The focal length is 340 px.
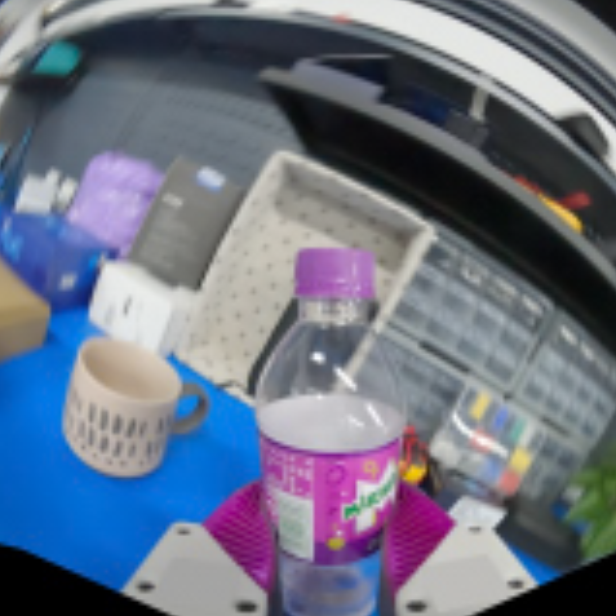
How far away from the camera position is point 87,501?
180 mm

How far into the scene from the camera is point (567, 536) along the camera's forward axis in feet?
1.097

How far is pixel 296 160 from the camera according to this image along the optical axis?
0.447 m

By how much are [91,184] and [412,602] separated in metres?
0.715

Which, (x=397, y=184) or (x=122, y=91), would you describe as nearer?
(x=397, y=184)

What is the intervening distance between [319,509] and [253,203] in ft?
1.412

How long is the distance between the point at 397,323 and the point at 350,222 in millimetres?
175

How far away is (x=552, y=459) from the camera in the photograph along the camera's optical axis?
487 mm

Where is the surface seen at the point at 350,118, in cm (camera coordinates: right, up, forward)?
(5.8, 28.0, 43.8)

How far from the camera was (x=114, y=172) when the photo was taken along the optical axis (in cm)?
51.0

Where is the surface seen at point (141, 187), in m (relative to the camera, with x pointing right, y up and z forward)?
(-0.294, 0.218, 0.522)

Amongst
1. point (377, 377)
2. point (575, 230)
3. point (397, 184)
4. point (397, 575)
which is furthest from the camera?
point (397, 184)

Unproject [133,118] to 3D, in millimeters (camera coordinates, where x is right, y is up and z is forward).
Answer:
(-519, 577, 785)

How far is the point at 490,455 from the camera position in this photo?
455 millimetres

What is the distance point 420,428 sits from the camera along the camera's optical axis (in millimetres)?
528

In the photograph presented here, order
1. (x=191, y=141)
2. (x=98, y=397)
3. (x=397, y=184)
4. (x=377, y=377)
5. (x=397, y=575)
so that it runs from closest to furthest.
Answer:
(x=397, y=575), (x=377, y=377), (x=98, y=397), (x=397, y=184), (x=191, y=141)

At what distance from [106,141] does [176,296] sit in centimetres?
74.2

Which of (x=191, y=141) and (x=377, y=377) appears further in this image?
(x=191, y=141)

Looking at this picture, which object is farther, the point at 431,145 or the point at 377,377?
the point at 431,145

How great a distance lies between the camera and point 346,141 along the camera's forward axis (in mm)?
584

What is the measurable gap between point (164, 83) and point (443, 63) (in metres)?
0.768

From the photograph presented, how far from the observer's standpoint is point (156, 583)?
58 millimetres

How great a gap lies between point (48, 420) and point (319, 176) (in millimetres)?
441
